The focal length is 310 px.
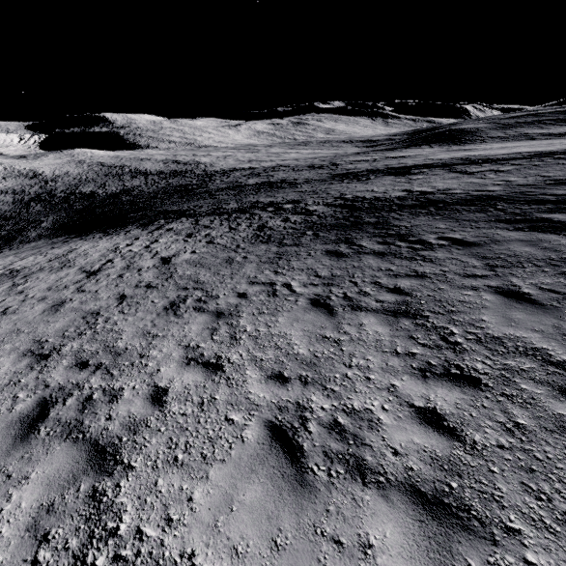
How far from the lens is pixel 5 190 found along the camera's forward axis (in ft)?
239

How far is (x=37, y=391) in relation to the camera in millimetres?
5510

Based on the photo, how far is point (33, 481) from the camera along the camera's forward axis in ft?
12.3

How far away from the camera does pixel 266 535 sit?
2.95 meters

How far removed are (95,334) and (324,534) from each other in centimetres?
687

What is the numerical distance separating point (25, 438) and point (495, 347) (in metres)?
7.53

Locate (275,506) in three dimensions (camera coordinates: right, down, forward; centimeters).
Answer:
(-8, 235, 320)

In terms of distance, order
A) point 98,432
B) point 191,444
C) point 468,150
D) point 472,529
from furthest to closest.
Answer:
point 468,150, point 98,432, point 191,444, point 472,529

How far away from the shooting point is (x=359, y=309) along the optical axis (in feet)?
23.4

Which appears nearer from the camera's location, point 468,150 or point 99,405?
point 99,405

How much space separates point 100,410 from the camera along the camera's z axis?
15.9 ft

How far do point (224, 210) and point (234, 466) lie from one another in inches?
1036

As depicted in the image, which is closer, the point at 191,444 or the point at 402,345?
the point at 191,444

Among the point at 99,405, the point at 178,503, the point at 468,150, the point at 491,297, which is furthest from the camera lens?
the point at 468,150

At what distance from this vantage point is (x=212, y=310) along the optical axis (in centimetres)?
807

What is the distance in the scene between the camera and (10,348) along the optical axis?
7264mm

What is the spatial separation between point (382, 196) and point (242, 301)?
14.7m

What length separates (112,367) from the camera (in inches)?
236

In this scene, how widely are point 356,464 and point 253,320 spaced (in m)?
4.21

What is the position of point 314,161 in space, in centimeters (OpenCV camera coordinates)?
(645, -2505, 6466)

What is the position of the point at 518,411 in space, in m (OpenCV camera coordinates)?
(3.03, 1.66, 4.00)

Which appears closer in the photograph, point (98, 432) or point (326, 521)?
point (326, 521)

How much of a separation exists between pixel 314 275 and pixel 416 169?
2423 cm
